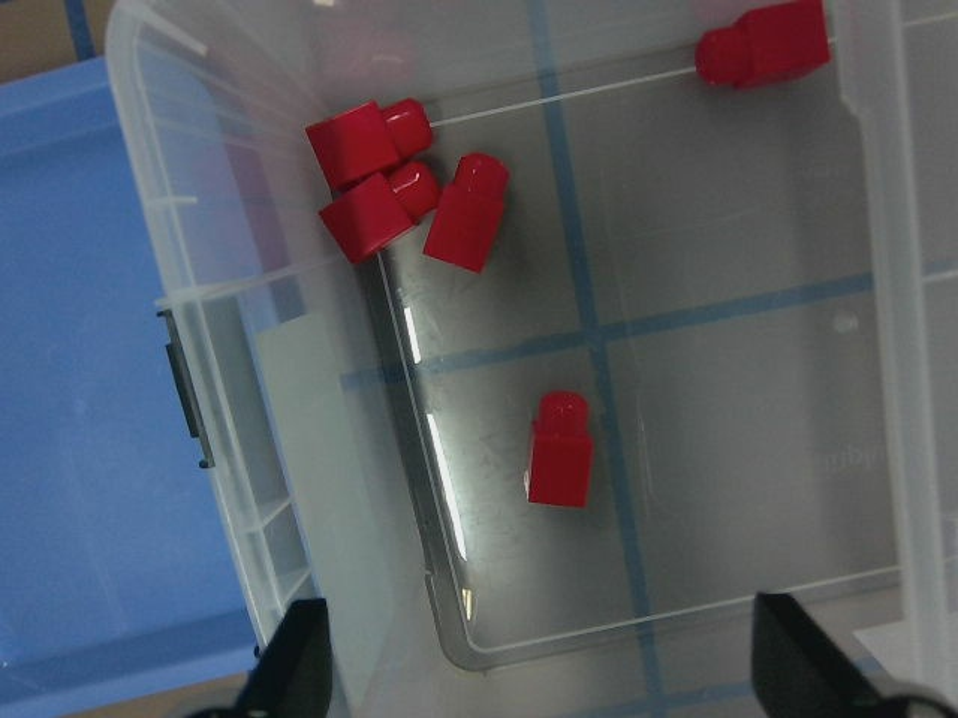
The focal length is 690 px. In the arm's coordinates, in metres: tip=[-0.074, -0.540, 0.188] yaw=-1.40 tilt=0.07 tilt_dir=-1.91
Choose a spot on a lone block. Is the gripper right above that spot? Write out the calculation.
Lone block: pixel (563, 448)
Where the gripper would land: (482, 404)
Gap right in the image ≈ 0.041 m
Gap up in the image ≈ -0.018 m
Image right, in the arm's axes = (cos(yaw), sin(yaw)) = (cos(-1.40), sin(-1.40)) = (0.170, -0.985)
Image up, in the arm's axes = (-sin(yaw), cos(yaw)) = (0.985, 0.170)
Move = gap right × image right + gap up × image up = 0.041 × (0.170, -0.985) + (-0.018) × (0.985, 0.170) = (-0.011, -0.043) m
New position = tip + move = (-0.074, -0.540) + (-0.011, -0.043) = (-0.085, -0.583) m
Distance to move = √((-0.011)² + (-0.043)²) = 0.044 m
Lined up (within 0.02 m)? 0.044 ≥ 0.02, so no
